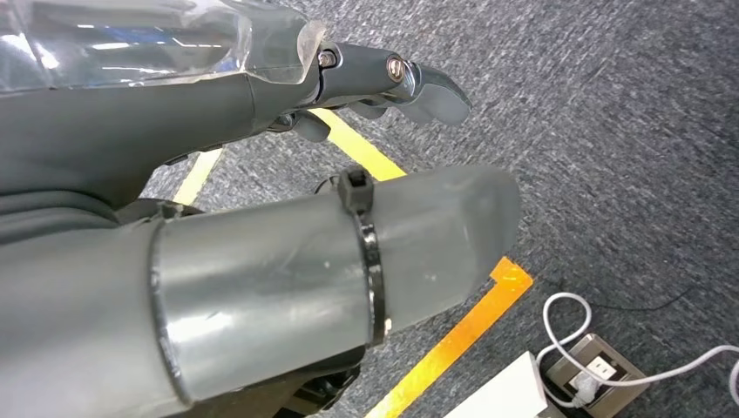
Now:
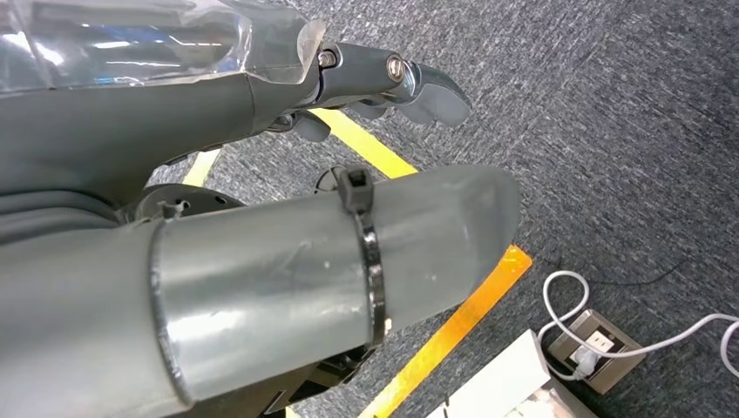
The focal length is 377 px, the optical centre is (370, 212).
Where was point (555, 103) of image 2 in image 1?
[561, 118]
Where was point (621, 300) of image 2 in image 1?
[625, 326]
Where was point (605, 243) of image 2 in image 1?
[609, 265]
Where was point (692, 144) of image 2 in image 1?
[704, 166]
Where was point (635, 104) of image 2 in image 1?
[645, 123]
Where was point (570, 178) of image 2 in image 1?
[574, 197]
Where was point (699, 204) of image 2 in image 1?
[710, 229]
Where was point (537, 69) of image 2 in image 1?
[543, 83]
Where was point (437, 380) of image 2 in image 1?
[431, 400]
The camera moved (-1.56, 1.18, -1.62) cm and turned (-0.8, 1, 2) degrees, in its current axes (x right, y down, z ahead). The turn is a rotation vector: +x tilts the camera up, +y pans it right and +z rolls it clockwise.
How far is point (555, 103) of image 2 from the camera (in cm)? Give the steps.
In image 1: (561, 118)
Lens distortion: small
With the camera's turn undone = (561, 118) rotated by (0.8, -1, -2) degrees = (550, 107)
Shift in x = 550 - 555 = -5 px, too small to triangulate
Depth by eye ≈ 61.4 cm
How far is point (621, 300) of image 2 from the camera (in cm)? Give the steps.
In image 1: (625, 326)
Lens distortion: small
With the camera's turn undone = (625, 326) rotated by (0.8, -1, -2) degrees = (618, 310)
Shift in y = 310 - 300 = 10 px
Pixels from centre = 310 - 212 = 98 px
Depth = (focal length * move down - pixels from centre * move ahead) / shift = (377 * 1.18 - 98 * (-1.62)) / 10 = (444.86 - (-158.76)) / 10 = 603.62 / 10 = 60.4 cm
